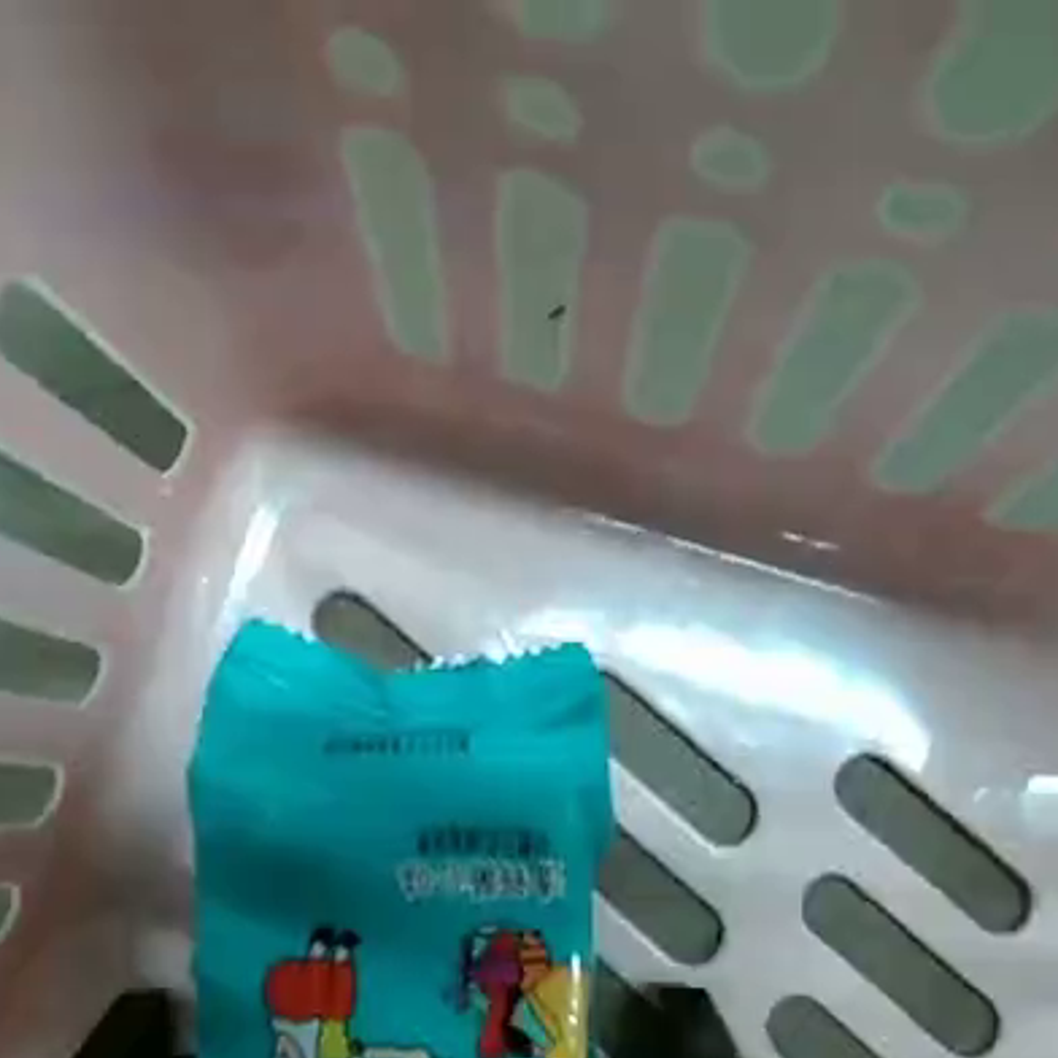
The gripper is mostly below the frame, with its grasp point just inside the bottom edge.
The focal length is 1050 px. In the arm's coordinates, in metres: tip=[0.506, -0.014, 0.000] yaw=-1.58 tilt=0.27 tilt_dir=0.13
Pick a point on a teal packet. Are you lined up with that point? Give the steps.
Teal packet: at (398, 940)
Spot straight below the gripper: (421, 1012)
Offset right in the picture: about 0.001 m
Offset up in the picture: about 0.015 m
Picture right, in the arm's axes = (cos(yaw), sin(yaw)) = (cos(-1.58), sin(-1.58)) = (-0.009, -1.000)
Picture up, in the arm's axes = (-sin(yaw), cos(yaw)) = (1.000, -0.009)
Move = offset right * picture right + offset up * picture up = 0.001 * (-0.009, -1.000) + 0.015 * (1.000, -0.009) = (0.015, -0.001) m
Target = tip + move = (0.506, -0.014) + (0.015, -0.001) = (0.521, -0.015) m
Length of the move = sqrt(0.015^2 + (-0.001)^2) = 0.015 m
Lined up (within 0.02 m)? 0.015 < 0.02, so yes
